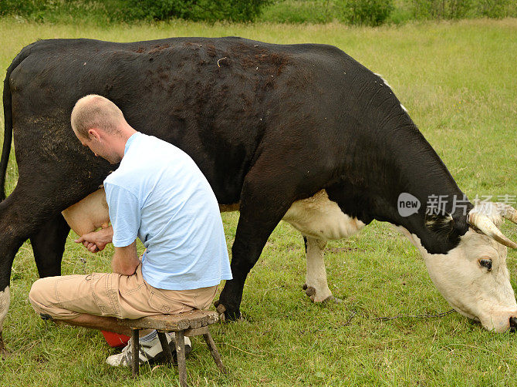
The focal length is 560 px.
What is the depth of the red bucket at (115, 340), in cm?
458.6
